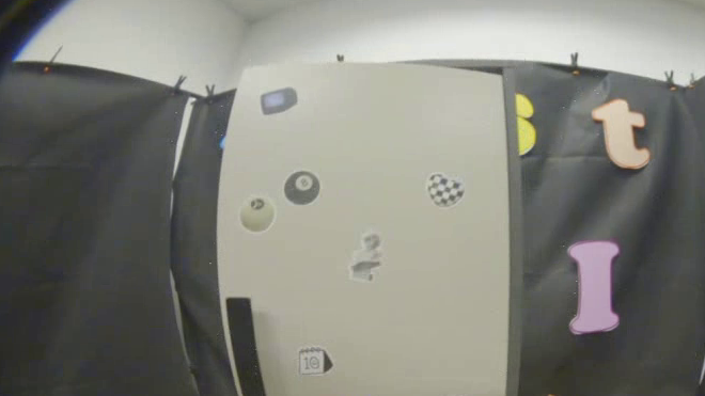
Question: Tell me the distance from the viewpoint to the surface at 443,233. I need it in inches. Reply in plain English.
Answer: 12.4in from the camera.

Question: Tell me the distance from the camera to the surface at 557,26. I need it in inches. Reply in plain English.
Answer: Maybe 38.8in.

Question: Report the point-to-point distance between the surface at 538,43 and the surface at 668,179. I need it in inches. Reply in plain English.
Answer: Around 26.8in.

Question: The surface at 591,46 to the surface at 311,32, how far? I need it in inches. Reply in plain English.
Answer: Roughly 43.5in in a straight line.

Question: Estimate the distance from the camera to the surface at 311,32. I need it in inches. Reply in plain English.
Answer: Estimated at 55.3in.

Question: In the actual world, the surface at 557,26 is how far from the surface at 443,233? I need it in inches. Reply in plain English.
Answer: Around 47.3in, point to point.

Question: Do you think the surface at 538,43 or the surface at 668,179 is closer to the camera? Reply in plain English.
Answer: The surface at 668,179.

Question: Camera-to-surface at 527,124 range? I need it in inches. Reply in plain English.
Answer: The camera is 34.7in from the surface at 527,124.

